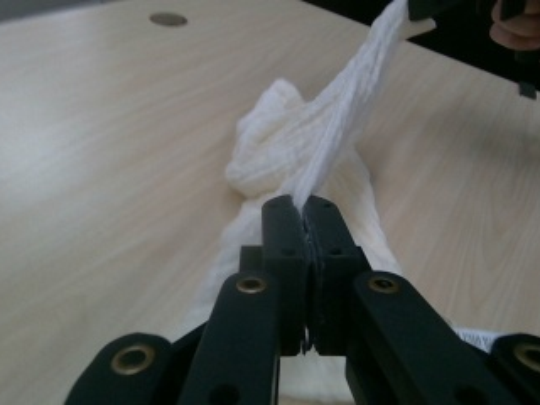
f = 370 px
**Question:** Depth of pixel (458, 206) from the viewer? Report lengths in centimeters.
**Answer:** 30 centimeters.

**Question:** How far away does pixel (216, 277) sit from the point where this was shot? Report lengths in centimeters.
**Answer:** 21 centimeters.

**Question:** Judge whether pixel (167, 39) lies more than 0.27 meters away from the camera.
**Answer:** Yes.

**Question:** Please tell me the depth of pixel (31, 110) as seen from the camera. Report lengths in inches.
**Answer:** 12 inches.

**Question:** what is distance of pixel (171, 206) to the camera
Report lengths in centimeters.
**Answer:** 25 centimeters.

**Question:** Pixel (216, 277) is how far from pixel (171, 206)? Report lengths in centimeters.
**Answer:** 6 centimeters.

